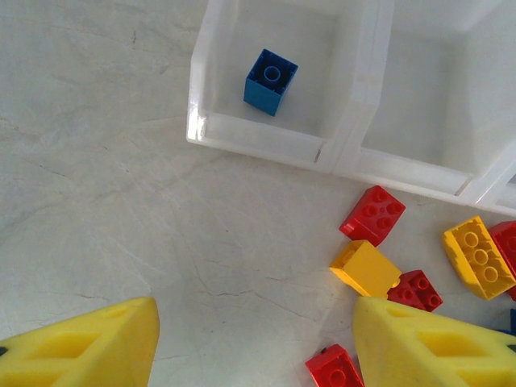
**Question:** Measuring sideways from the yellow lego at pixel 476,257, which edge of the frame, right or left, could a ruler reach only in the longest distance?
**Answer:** left

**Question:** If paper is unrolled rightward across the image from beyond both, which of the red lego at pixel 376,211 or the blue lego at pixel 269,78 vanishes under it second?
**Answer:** the red lego

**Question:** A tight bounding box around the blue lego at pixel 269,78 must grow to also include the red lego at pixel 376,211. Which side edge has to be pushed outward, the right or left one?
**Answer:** right

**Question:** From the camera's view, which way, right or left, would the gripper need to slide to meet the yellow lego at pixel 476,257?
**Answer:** right

